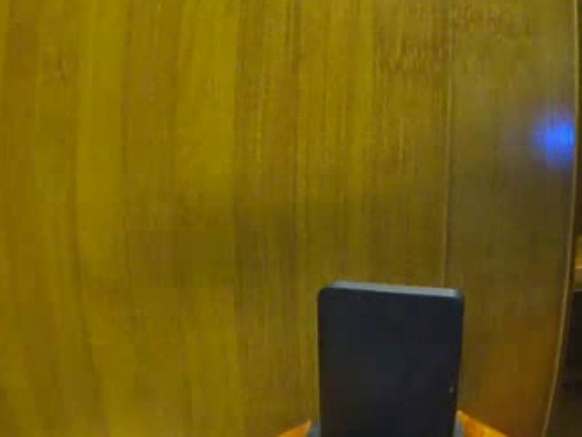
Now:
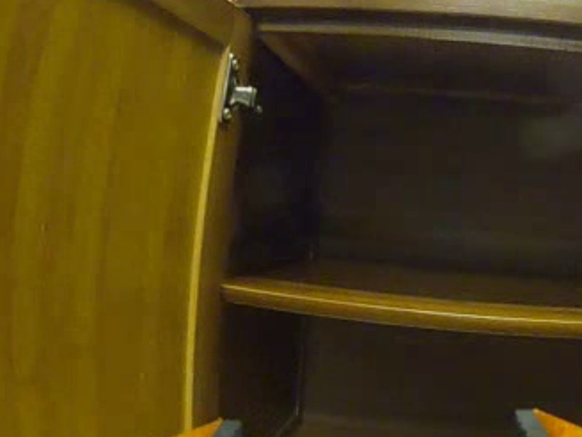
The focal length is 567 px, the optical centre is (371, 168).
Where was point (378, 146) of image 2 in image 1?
hidden
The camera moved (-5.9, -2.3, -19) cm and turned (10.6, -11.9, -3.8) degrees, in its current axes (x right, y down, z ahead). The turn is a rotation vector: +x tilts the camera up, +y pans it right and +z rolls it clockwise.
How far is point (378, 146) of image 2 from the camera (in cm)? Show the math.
In image 1: hidden, so can't triangulate
Depth ≈ 69.3 cm
